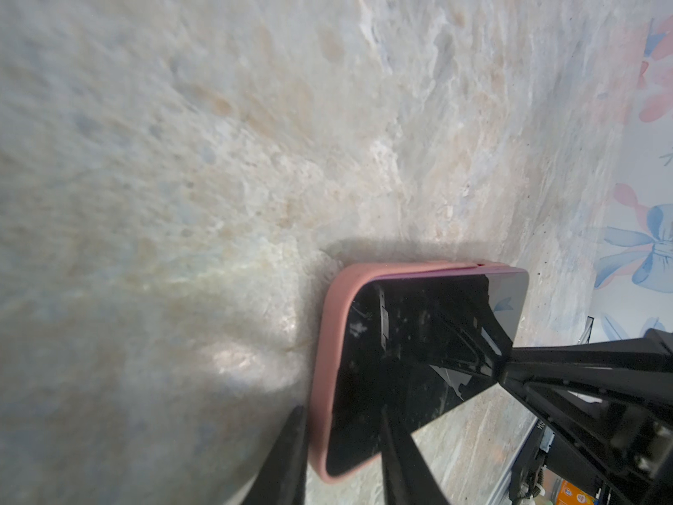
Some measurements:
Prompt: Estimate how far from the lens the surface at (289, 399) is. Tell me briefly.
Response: The surface at (289, 399) is at a depth of 0.092 meters.

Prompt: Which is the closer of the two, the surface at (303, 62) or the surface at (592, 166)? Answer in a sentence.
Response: Checking the surface at (303, 62) against the surface at (592, 166), the one with less depth is the surface at (303, 62).

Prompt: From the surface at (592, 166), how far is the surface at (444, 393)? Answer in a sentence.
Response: The distance from the surface at (592, 166) to the surface at (444, 393) is 0.341 meters.

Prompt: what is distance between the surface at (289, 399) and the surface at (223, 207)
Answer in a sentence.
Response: The distance from the surface at (289, 399) to the surface at (223, 207) is 0.061 meters.

